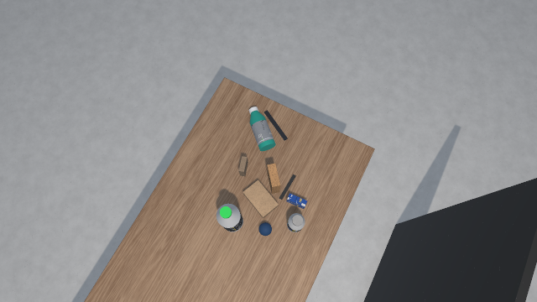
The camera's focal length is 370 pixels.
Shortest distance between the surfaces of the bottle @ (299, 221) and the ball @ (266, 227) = 48 millimeters
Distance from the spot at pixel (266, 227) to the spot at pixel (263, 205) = 70 millimeters
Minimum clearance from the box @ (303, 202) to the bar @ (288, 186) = 12 millimeters
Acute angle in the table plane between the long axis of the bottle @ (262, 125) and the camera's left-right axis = 70 deg
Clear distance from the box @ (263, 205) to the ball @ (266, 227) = 15 millimeters
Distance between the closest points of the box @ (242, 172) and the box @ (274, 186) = 67 millimeters
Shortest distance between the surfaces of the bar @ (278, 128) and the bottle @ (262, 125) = 19 millimeters
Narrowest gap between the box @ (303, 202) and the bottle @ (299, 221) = 30 millimeters
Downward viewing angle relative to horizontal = 73 deg
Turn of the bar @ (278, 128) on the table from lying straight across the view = 56 deg
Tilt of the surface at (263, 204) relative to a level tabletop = 0 deg
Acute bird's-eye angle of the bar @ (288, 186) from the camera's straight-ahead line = 31 deg
